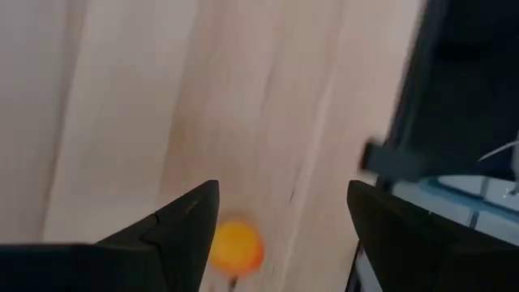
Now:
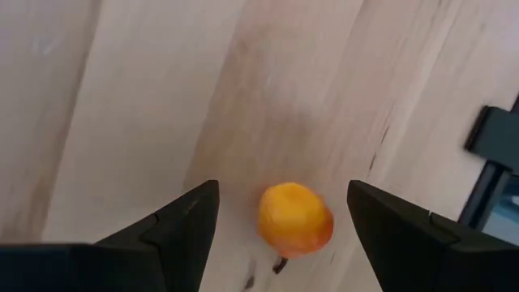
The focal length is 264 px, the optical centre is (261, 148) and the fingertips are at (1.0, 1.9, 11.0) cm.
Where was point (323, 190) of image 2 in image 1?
[258, 223]
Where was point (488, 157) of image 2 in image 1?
[377, 174]
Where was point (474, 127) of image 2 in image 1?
[364, 155]
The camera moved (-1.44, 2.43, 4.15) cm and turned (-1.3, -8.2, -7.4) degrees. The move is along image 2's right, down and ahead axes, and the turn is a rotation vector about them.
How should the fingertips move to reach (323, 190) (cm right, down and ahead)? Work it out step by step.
Match in image 1: (258, 223)
Lens distortion: small
Without the rotation = (258, 223) rotated by (1.3, 8.2, 7.4) degrees = (286, 218)
Parallax in x = 286 - 323 = -37 px
Pixels from centre = 286 - 261 = 25 px
Depth = (focal length × move right - pixels from centre × move ahead) / parallax = (264 × (-1.44) - 25 × 4.15) / (-37) = (-380.16 - 103.75) / (-37) = -483.91 / (-37) = 13.1 cm
Right of the camera = (x - centre x) × depth / focal length = (323 - 261) × 13.1 / 264 = 3.1 cm
Down from the camera = (y - centre y) × depth / focal length = (190 - 148) × 13.1 / 264 = 2.1 cm
Offset = (right, down, depth) - fingertips = (3.1, 2.1, 13.1) - (1.0, 1.9, 11.0) = (2.1, 0.2, 2.1) cm
Between the fingers? no
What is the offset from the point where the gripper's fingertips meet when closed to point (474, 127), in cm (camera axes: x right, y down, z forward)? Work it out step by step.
Match in image 1: (364, 155)
Lens distortion: small
Without the rotation = (364, 155) rotated by (1.3, 8.2, 7.4) degrees = (409, 166)
Parallax in x = 409 - 474 = -65 px
Pixels from centre = 409 - 261 = 148 px
Depth = (focal length × move right - pixels from centre × move ahead) / parallax = (264 × (-1.44) - 148 × 4.15) / (-65) = (-380.16 - 614.2) / (-65) = -994.36 / (-65) = 15.3 cm
Right of the camera ≈ 12.6 cm
Down from the camera ≈ -1.2 cm
Offset = (right, down, depth) - fingertips = (12.6, -1.2, 15.3) - (1.0, 1.9, 11.0) = (11.6, -3.1, 4.3) cm
Between the fingers? no
